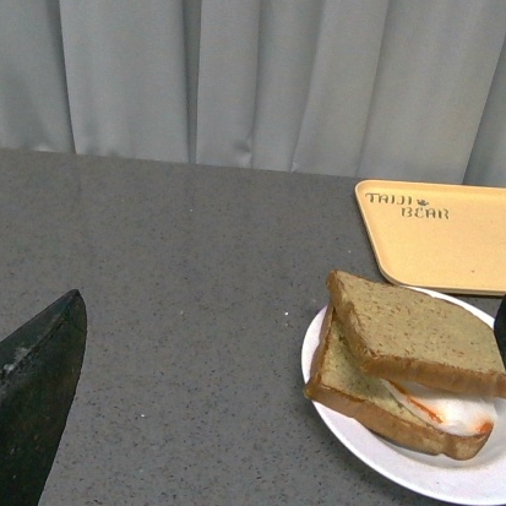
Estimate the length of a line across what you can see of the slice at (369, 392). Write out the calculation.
Real size ≈ 12.2 cm
Edge pixels: (316, 350), (452, 457)
Size in the image = √((452 - 316)² + (457 - 350)²) = 173 px
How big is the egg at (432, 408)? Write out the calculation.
Real size ≈ 7.1 cm
Edge pixels: (398, 401), (495, 421)
Size in the image = √((495 - 398)² + (421 - 401)²) = 99 px
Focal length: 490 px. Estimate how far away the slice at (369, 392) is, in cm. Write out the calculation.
Distance = focal length · real size / size in the image = 490 · 12.2 / 173 = 34.6 cm
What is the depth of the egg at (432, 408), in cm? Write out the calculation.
Distance = focal length · real size / size in the image = 490 · 7.1 / 99 = 35.1 cm
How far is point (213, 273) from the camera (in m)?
0.53
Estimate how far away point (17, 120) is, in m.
0.72
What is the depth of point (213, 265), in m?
0.54
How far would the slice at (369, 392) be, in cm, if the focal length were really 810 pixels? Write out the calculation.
Distance = focal length · real size / size in the image = 810 · 12.2 / 173 = 57.1 cm
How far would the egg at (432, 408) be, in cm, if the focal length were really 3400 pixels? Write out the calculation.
Distance = focal length · real size / size in the image = 3400 · 7.1 / 99 = 243.8 cm
